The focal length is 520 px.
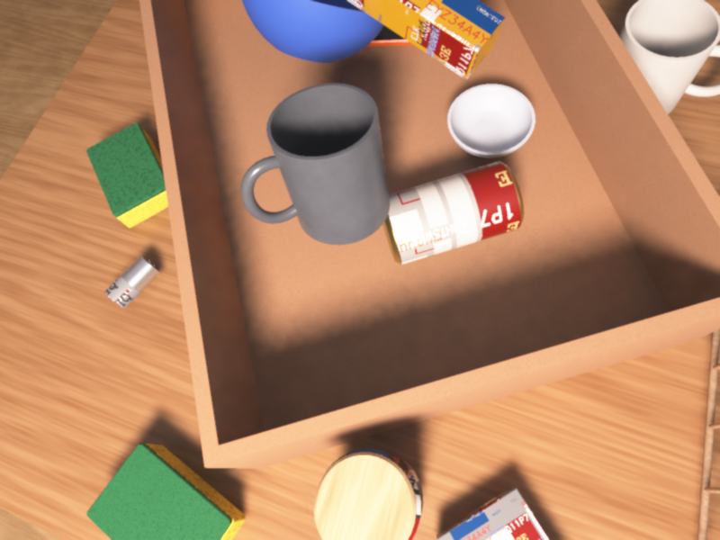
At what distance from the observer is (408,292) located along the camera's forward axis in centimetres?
49.9

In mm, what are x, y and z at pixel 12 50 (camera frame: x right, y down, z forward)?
(-1142, -719, 1701)

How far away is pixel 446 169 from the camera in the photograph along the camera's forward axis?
21.32 inches

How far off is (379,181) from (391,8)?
0.18 meters

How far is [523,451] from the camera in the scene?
17.24 inches

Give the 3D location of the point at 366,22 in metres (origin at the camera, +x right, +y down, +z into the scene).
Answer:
(0.007, -0.245, 0.512)

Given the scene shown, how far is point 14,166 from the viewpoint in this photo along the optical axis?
2.044 feet

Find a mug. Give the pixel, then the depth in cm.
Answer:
(329,183), 38.2 cm

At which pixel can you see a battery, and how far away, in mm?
[132, 282], 518 mm

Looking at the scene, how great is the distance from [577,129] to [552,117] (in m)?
0.03

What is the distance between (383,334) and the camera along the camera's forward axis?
487 mm

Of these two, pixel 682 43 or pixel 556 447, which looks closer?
pixel 556 447

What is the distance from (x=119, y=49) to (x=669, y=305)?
2.294ft

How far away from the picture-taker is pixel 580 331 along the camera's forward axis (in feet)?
1.52

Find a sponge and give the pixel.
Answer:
(162, 501)

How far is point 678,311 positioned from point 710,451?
151 mm

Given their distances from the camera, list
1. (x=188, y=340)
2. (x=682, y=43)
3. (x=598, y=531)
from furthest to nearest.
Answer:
1. (x=682, y=43)
2. (x=598, y=531)
3. (x=188, y=340)

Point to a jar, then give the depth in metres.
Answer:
(368, 498), 0.331 metres

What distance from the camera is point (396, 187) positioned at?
0.54 metres

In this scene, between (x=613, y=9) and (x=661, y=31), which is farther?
(x=613, y=9)

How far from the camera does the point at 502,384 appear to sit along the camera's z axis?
0.37m
